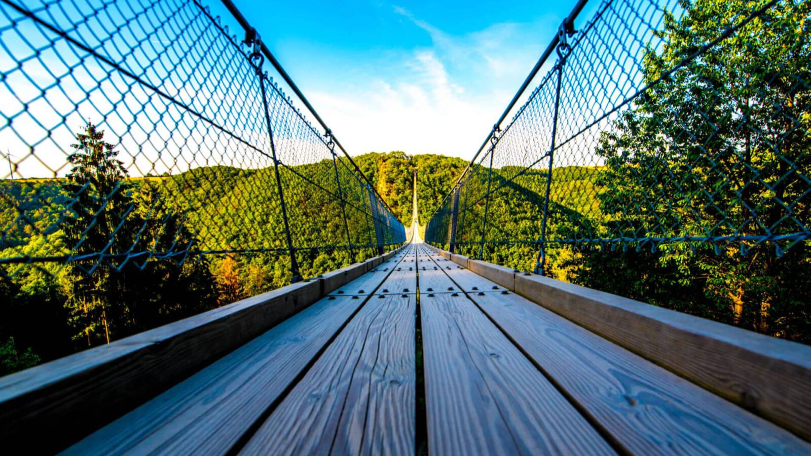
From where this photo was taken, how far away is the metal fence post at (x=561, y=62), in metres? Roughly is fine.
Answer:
About 1.73 metres from the camera.
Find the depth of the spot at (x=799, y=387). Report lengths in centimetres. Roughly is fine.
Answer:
Estimated at 63 centimetres.
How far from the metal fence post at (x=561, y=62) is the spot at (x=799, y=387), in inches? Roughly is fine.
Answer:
They're about 61 inches apart.
